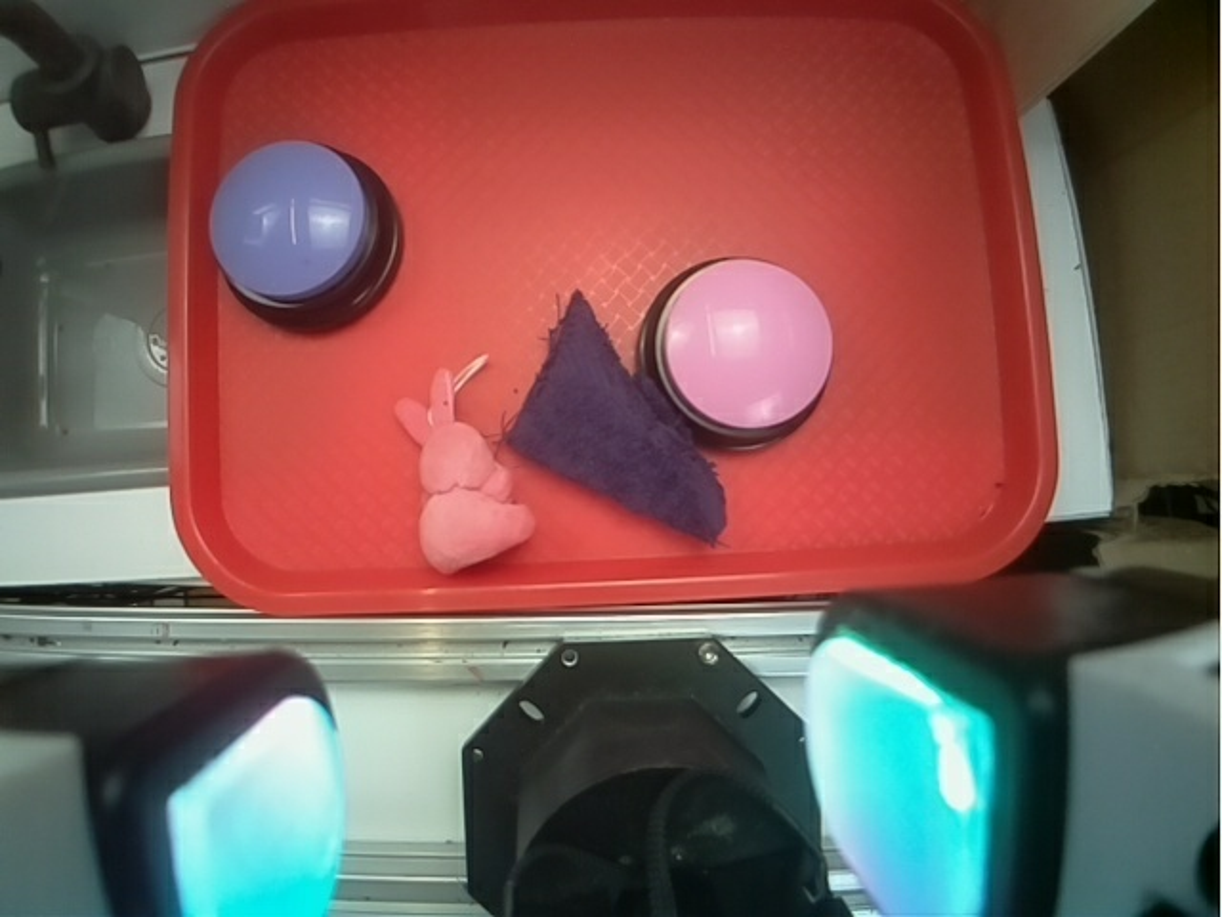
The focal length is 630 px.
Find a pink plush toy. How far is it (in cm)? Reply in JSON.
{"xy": [461, 488], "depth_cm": 27.3}
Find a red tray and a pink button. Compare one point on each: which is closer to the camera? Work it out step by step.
Red tray: at (575, 77), depth ≈ 31.1 cm
Pink button: at (741, 350), depth ≈ 26.7 cm
Comparison: 26.7 < 31.1
Closer: pink button
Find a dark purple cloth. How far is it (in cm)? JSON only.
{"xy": [606, 425], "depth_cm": 27.9}
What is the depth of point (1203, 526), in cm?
27.4
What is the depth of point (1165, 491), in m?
0.294
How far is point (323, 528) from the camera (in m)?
0.297
